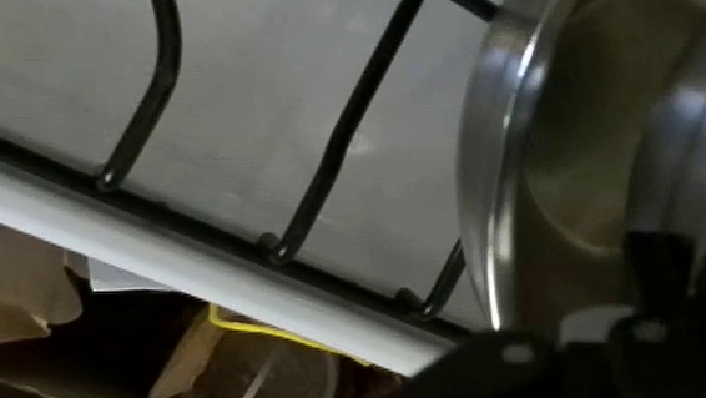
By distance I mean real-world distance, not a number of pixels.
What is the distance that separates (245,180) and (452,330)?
0.099 metres

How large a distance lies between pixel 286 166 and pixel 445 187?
0.207 ft

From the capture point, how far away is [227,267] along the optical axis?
333 millimetres

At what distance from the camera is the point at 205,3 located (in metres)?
0.332

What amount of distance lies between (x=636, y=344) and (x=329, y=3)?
24.4 cm

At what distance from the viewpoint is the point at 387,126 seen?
13.97 inches

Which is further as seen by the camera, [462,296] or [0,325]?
[0,325]

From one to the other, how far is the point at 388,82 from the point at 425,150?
30mm

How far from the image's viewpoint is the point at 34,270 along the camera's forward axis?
0.565 meters

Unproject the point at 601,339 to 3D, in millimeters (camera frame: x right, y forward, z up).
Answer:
(36, 131, -21)

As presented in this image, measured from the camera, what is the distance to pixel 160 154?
337 mm

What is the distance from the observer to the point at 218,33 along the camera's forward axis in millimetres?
335

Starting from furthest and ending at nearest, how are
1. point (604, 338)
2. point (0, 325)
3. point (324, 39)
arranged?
point (0, 325) → point (324, 39) → point (604, 338)

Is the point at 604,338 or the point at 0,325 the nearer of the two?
the point at 604,338

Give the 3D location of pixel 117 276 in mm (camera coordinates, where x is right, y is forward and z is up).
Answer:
(-131, 551, -44)

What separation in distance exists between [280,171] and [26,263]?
28.0cm

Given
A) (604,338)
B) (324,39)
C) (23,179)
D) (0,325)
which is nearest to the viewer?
(604,338)

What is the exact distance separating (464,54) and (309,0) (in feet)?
0.204

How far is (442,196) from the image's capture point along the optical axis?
1.193ft

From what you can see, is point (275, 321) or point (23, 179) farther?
point (275, 321)

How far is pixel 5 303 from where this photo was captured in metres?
0.561

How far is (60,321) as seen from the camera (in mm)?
550

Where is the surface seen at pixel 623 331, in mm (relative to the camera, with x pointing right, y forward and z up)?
(38, 124, -19)
